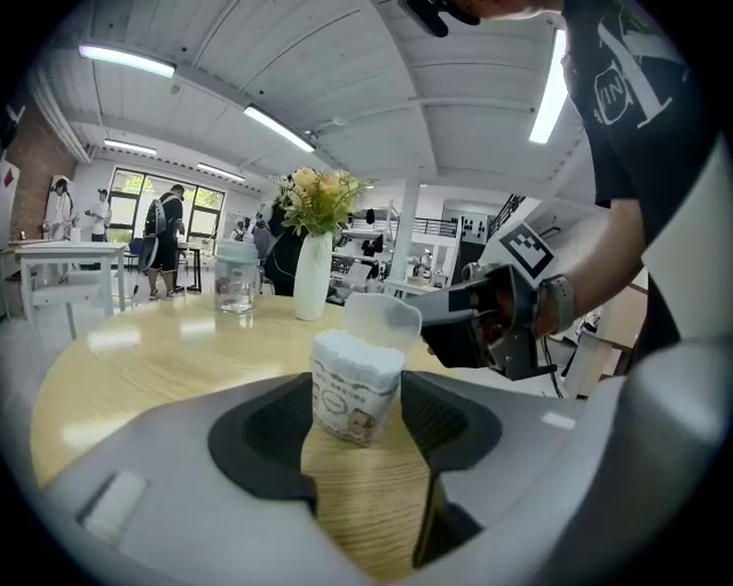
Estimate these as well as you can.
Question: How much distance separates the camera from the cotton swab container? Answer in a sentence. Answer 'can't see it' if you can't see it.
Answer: Its depth is about 10.1 centimeters.

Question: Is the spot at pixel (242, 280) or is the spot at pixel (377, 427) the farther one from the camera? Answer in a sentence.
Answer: The spot at pixel (242, 280) is farther.

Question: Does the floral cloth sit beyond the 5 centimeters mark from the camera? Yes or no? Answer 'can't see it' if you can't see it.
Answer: can't see it

